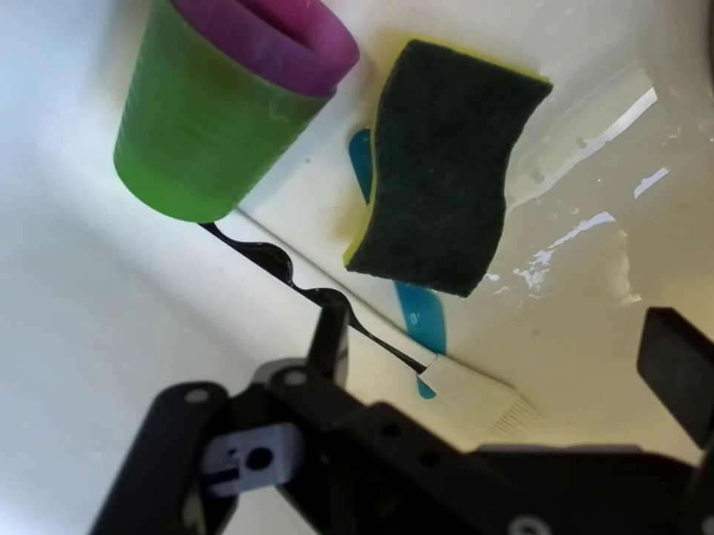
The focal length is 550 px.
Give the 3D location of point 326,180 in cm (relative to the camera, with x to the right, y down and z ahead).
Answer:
(-1.6, -4.5, 28.7)

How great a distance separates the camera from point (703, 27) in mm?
240

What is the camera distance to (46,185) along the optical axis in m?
0.28

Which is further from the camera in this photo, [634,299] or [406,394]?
[406,394]

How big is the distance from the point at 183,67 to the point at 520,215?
0.586 ft

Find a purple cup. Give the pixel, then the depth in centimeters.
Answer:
(260,41), 18.9 centimeters

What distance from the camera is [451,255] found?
0.921ft

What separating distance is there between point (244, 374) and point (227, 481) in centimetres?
22.9

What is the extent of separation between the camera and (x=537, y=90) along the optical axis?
0.792ft

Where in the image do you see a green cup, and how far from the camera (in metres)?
(207,140), 0.218 metres

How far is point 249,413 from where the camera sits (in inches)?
4.45

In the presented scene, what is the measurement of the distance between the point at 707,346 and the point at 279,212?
0.715 ft

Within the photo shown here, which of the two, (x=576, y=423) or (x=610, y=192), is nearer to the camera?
(x=610, y=192)

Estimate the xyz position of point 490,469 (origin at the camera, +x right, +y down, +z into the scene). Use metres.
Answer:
(0.019, 0.030, 0.078)

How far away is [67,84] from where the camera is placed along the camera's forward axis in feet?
0.86

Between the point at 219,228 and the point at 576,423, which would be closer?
the point at 219,228

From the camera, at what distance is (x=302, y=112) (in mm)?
217

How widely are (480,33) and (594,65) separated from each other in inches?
2.22

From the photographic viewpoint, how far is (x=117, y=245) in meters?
0.30

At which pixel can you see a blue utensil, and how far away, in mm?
(422, 319), 320 mm
